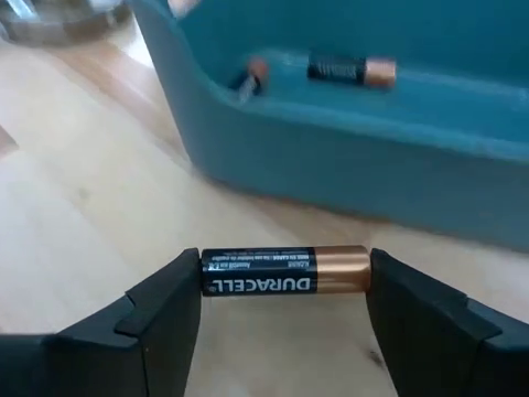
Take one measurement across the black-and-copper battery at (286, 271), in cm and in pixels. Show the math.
Real span ≈ 1.3 cm
Edges: (285, 247), (287, 294)
Apparent span = √((287 − 285)² + (294 − 247)²) = 47 px
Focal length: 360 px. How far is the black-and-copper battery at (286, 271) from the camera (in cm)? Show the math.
Depth = focal length × real span ÷ apparent span = 360 × 1.3 ÷ 47 = 10.0 cm
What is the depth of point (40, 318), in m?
0.105
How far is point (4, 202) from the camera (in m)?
0.135
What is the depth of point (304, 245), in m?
0.127
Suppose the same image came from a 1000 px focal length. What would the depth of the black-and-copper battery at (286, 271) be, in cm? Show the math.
Depth = focal length × real span ÷ apparent span = 1000 × 1.3 ÷ 47 = 27.7 cm
